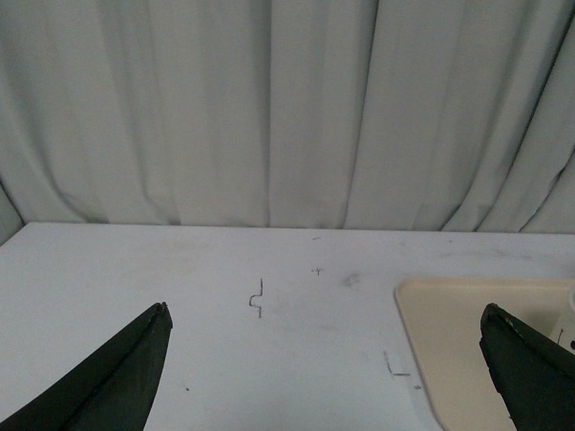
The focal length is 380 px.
The surface at (74, 168) lies at roughly 22 inches from the camera.
The distance of the surface at (569, 179) from the surface at (74, 168) is about 28 inches.
The direct distance between the surface at (142, 418) and the surface at (523, 387) works out to 3 inches.
Measured from the camera, the closer of the surface at (569, 179) and the surface at (555, 43) is the surface at (555, 43).
The estimated distance from the surface at (555, 43) to the surface at (414, 412) is 18 inches.
